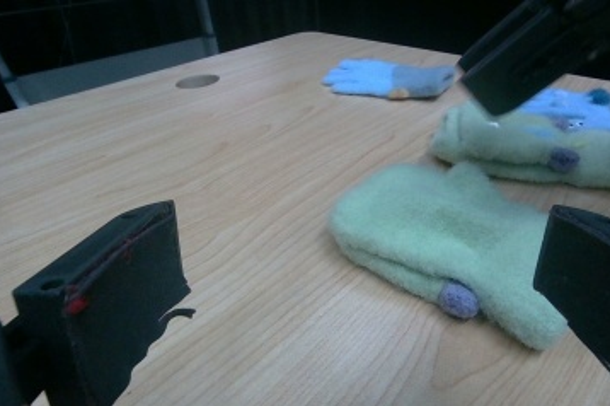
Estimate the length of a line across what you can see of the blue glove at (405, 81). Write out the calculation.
Actual span ≈ 12.6 cm
Edges: (328, 74), (449, 85)
Span in the image = √((449 - 328)² + (85 - 74)²) = 121 px
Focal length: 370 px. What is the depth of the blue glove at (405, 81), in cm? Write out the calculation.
Distance = focal length × actual span / span in the image = 370 × 12.6 / 121 = 38.5 cm
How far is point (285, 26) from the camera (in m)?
1.63
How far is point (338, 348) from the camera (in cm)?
14.3
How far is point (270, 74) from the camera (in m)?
0.43
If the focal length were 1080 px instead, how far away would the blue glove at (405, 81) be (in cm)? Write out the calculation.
Distance = focal length × actual span / span in the image = 1080 × 12.6 / 121 = 112.5 cm
